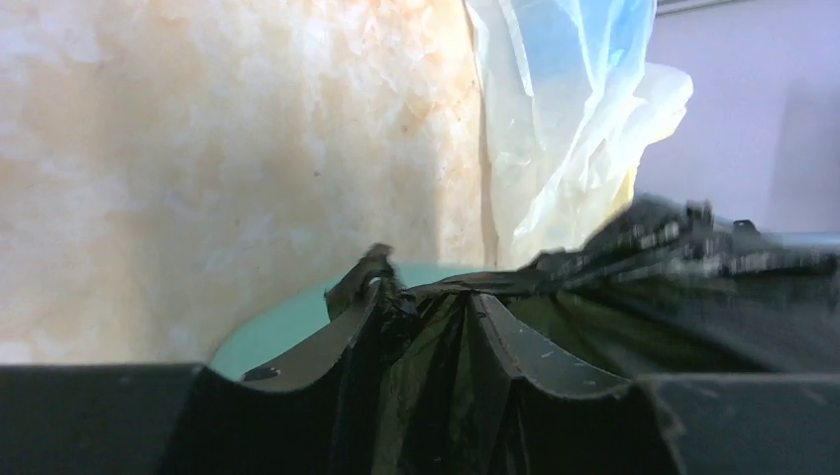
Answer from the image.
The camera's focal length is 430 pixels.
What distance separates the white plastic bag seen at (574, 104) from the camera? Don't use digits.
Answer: Forty-two centimetres.
